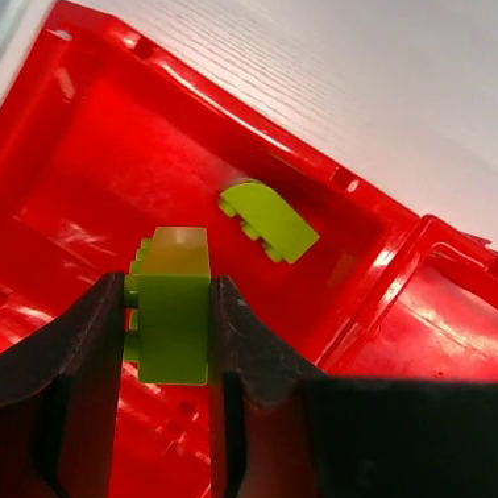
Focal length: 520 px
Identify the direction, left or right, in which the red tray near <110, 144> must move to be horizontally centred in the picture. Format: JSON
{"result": "right"}
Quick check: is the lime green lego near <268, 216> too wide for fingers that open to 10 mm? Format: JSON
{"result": true}
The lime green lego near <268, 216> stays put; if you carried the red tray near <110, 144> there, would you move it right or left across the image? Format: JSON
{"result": "right"}
